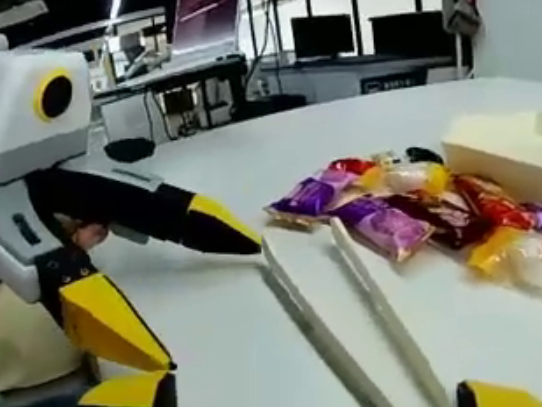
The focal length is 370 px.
(1) How wide is the small purple packet seen at <392, 232> from the gripper's point of view in centimetres? Just the number.
Solution: 2.8
(2) what is distance of the small purple packet seen at <392, 232> to the camera
In centimetres, please. Just the number.
Solution: 20.4
